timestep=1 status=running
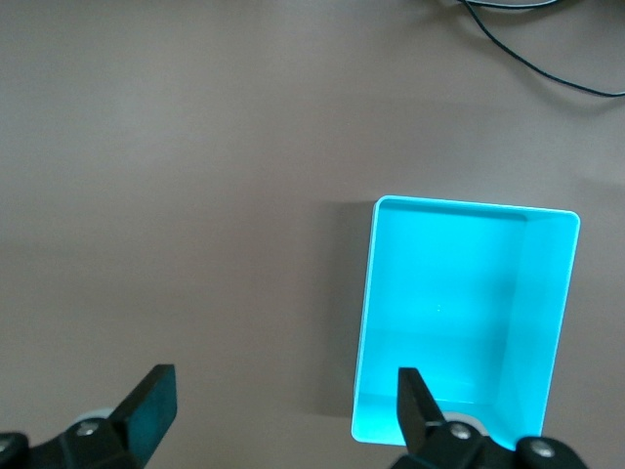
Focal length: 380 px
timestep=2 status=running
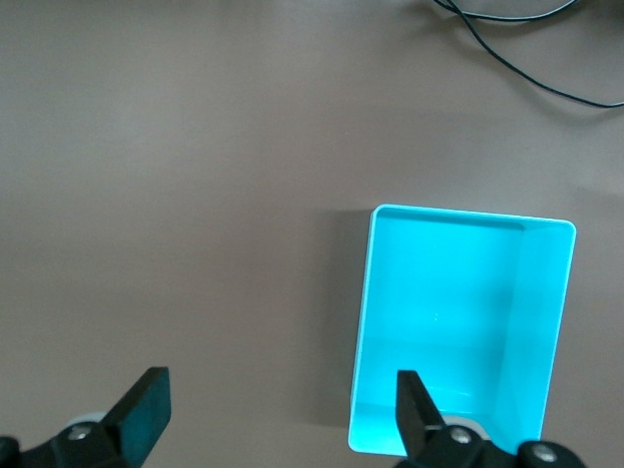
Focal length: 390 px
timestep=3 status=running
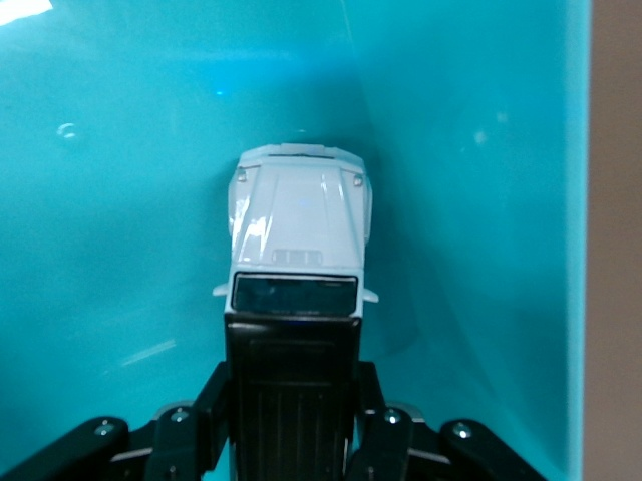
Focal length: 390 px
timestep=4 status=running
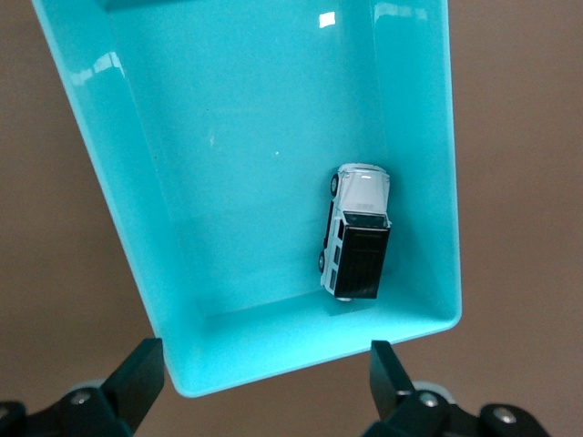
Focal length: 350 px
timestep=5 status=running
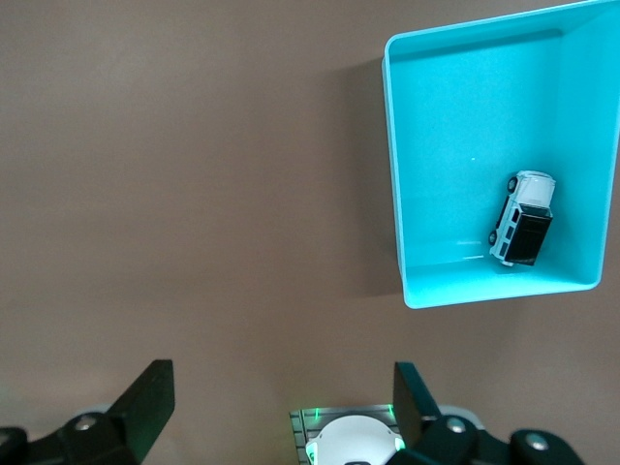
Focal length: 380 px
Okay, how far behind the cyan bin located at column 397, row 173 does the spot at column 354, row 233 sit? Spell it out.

thirteen centimetres

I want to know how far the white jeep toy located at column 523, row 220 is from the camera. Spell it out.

forty-nine centimetres

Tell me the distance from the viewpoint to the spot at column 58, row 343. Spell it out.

sixty-five centimetres

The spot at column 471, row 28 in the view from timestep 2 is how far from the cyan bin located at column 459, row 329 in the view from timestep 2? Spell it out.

forty-two centimetres

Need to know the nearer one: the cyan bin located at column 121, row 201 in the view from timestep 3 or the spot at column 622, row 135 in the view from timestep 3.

the cyan bin located at column 121, row 201 in the view from timestep 3

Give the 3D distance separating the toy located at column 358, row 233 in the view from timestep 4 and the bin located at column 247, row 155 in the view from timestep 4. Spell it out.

twelve centimetres

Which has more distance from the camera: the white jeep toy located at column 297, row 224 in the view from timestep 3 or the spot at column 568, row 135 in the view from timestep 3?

the white jeep toy located at column 297, row 224 in the view from timestep 3

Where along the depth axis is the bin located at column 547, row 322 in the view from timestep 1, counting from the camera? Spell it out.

forty-eight centimetres

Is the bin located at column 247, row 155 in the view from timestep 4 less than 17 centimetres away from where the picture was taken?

no

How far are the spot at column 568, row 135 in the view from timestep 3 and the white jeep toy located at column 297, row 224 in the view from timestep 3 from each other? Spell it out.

eight centimetres

